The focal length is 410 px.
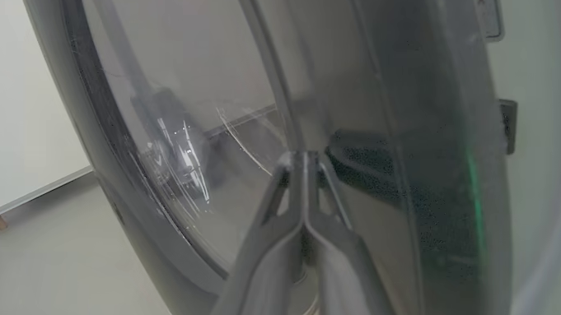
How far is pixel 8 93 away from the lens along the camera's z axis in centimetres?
97.8

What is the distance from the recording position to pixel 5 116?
3.255ft

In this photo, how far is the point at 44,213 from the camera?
1.322 m

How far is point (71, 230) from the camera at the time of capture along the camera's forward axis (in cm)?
114.8

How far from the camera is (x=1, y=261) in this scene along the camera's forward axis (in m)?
1.107

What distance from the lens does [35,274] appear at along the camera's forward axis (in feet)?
3.313

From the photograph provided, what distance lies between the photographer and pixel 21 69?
3.188 ft
